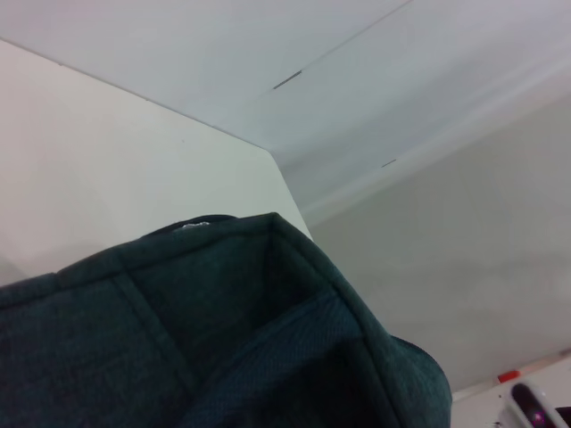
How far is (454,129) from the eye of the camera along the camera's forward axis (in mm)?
1301

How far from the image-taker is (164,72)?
0.580 m

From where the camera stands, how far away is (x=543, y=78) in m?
1.194

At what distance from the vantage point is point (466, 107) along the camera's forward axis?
1.159 meters

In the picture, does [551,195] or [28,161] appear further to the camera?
[551,195]

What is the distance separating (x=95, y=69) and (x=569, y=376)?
4.968 feet

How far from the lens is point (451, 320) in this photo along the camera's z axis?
1.595m

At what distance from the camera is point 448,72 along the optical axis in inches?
35.88

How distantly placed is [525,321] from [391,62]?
1062mm

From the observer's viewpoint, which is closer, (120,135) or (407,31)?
(120,135)

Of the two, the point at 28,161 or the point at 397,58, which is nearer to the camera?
the point at 28,161

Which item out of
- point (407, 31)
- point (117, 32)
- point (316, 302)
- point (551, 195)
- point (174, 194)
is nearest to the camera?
point (316, 302)

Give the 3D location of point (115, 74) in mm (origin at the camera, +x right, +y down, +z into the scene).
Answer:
(-165, -143, 549)

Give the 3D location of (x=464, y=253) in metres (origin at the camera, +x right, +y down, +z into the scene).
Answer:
(0.529, 0.106, 1.571)

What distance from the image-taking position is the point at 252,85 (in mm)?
684

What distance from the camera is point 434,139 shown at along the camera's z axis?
1320 mm

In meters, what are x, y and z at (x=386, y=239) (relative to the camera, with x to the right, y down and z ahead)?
(0.319, 0.068, 1.627)

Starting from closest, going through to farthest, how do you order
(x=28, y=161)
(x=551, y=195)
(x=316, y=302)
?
1. (x=316, y=302)
2. (x=28, y=161)
3. (x=551, y=195)

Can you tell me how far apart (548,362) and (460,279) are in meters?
0.324

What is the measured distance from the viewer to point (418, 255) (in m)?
1.605

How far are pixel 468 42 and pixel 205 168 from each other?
0.450 metres

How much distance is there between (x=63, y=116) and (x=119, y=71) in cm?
10.2

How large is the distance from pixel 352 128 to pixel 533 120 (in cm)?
76.0
